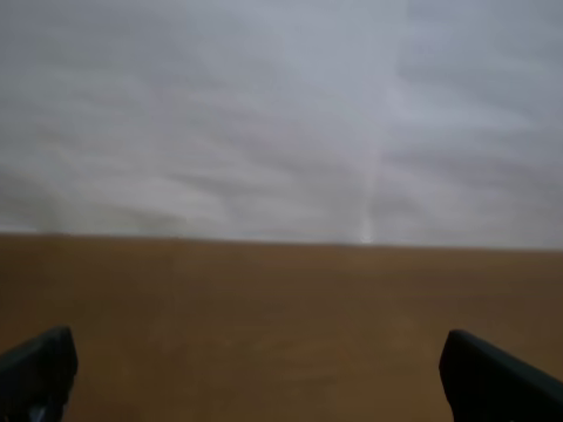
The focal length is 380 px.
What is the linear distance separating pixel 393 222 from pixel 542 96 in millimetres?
315

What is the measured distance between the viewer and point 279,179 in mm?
646

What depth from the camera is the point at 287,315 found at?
19.39 inches

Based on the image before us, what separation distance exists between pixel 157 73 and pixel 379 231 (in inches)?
18.20

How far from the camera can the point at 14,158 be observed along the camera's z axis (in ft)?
1.875

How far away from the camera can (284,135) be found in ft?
2.039

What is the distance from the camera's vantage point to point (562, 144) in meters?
0.695

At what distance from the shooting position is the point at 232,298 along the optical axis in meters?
0.518

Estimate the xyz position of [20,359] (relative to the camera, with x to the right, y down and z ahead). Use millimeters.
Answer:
(-55, 32, 76)

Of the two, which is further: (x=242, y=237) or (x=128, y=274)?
(x=242, y=237)

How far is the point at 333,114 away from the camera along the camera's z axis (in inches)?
24.48

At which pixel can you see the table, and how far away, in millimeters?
(262, 317), 483 millimeters

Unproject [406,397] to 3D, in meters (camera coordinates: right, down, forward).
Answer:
(0.122, 0.184, 0.382)

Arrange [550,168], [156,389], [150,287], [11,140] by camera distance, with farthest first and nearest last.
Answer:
[550,168], [11,140], [150,287], [156,389]

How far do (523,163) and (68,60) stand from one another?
30.27 inches

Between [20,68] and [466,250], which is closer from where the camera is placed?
[20,68]

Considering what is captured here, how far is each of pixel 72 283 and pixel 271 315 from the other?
0.282m

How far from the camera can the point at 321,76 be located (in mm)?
599
